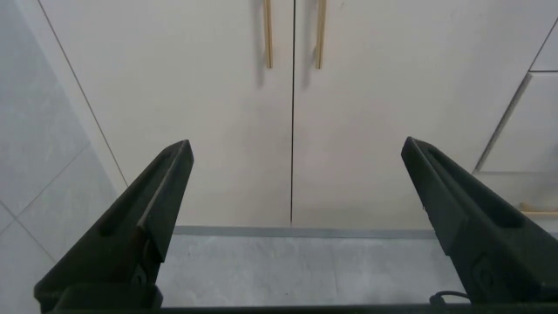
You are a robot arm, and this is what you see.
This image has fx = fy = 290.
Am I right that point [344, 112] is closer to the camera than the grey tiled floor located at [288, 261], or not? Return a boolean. true
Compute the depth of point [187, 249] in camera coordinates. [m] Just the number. 0.782
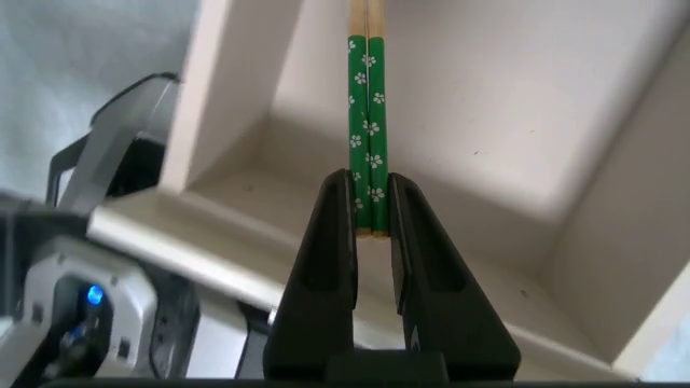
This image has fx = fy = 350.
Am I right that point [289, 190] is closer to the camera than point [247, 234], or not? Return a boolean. false
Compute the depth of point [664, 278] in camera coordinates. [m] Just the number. 0.208
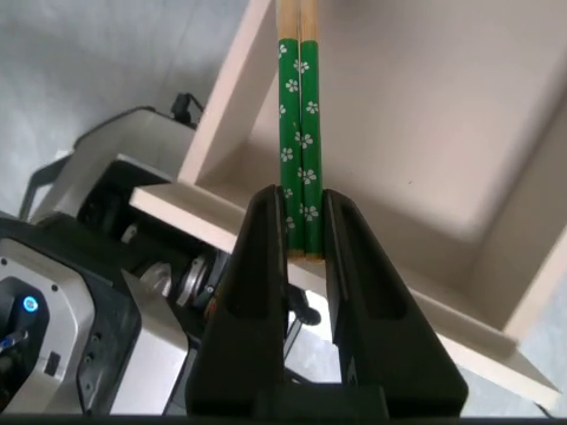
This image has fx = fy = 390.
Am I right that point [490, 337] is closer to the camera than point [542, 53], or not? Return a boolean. true
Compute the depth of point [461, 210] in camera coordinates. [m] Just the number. 0.461
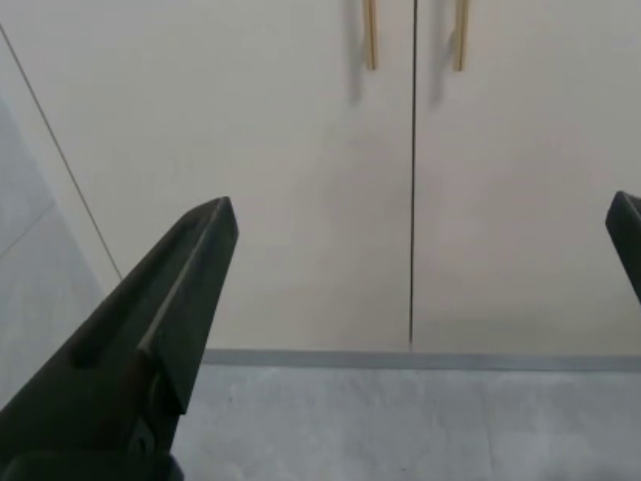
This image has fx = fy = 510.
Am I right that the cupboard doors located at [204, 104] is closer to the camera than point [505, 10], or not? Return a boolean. false
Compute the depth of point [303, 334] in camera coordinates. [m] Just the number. 0.708
